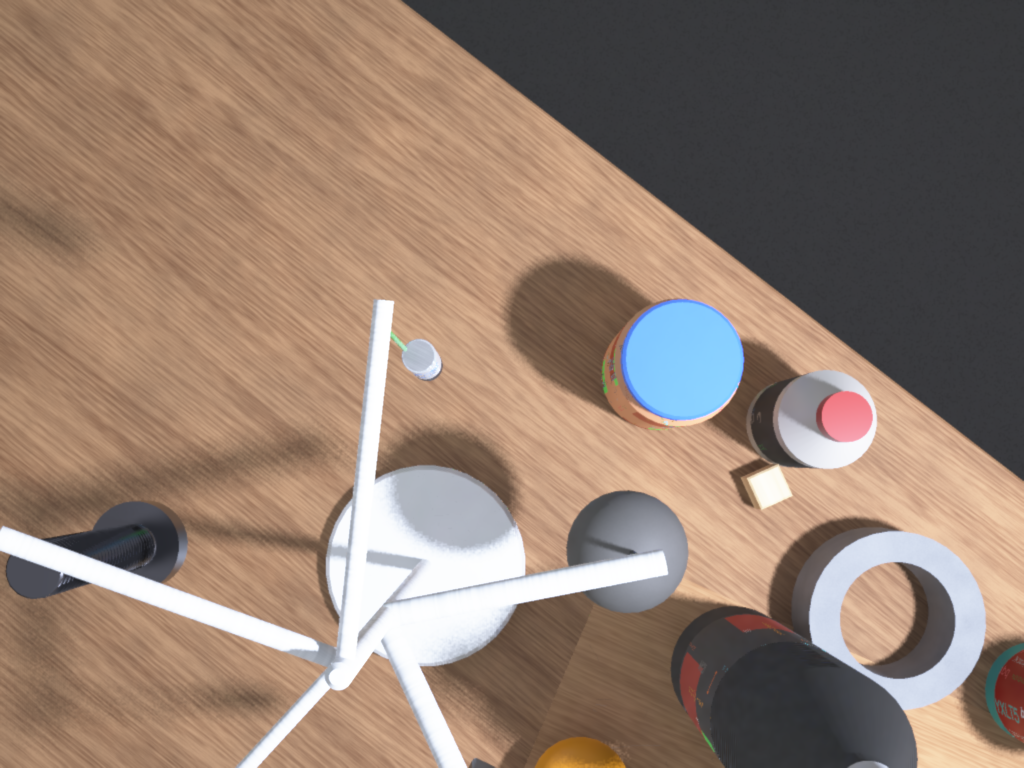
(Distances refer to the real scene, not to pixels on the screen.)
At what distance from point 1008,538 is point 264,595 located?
522 millimetres

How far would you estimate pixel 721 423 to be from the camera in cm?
79.8

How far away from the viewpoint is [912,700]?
0.738 metres

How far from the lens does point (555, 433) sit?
0.797 meters

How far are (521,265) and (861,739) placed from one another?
41.1 cm

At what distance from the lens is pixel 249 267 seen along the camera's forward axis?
80.4 centimetres

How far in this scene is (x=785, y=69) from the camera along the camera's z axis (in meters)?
1.502

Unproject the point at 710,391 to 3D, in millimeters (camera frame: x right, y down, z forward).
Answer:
(118, 4, 674)

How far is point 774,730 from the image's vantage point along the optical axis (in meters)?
0.538

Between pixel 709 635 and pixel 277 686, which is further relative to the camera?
pixel 277 686

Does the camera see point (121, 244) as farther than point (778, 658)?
Yes

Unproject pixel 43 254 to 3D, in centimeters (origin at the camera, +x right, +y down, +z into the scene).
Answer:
(-33.3, -9.2, 80.4)

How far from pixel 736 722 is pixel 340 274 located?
1.359 ft

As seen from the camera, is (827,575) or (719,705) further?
(827,575)

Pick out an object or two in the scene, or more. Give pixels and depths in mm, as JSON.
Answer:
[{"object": "bolt", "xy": [124, 546], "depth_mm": 437}]

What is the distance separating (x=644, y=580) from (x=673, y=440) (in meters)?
0.219

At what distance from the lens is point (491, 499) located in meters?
0.780

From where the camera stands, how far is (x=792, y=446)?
0.699 meters
